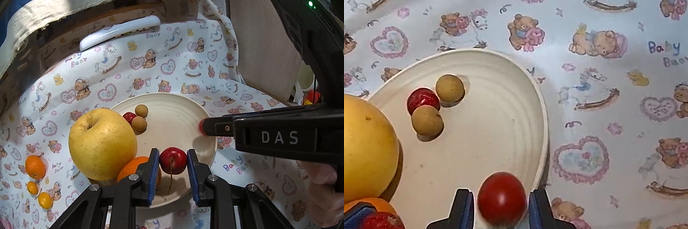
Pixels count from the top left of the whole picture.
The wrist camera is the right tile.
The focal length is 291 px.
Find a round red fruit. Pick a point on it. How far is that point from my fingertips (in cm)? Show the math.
Where the fingertips would meet: pixel (503, 202), depth ~ 12.9 cm
Round red fruit: pixel (501, 199), depth ~ 12.7 cm
Ahead = object depth - fingertip depth = 12.7 - 12.9 = -0.2 cm
Right of the fingertips ~ -0.1 cm
Down from the fingertips ~ -0.2 cm
Distance = sqrt(ahead**2 + right**2 + down**2) = sqrt((-0.2)**2 + (-0.1)**2 + (-0.2)**2) = 0.3 cm
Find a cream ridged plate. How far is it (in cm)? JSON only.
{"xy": [530, 107], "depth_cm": 19.1}
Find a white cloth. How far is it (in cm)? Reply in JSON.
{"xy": [667, 3], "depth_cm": 19.6}
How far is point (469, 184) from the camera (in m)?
0.19
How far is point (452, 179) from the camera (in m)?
0.19
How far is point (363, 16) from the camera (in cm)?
20.9
